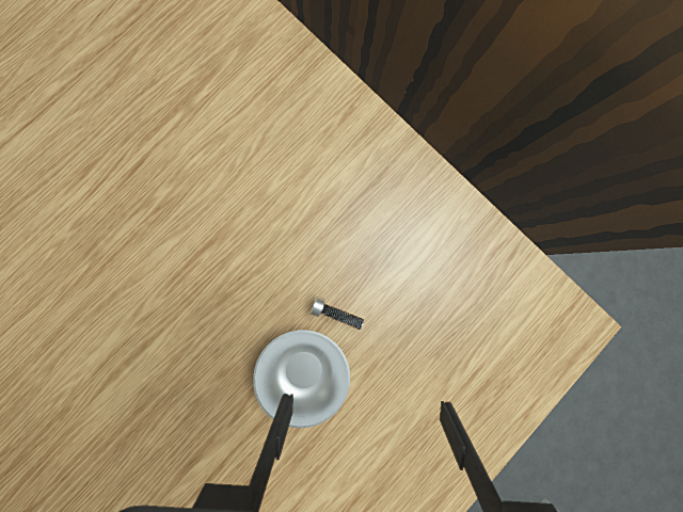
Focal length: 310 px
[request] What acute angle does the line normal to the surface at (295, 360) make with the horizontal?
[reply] roughly 90 degrees
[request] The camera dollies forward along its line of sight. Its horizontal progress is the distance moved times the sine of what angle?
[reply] roughly 4 degrees
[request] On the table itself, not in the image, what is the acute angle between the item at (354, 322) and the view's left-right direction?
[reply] roughly 23 degrees
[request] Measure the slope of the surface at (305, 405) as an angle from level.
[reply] roughly 45 degrees
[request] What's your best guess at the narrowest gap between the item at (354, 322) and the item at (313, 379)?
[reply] roughly 2.4 centimetres
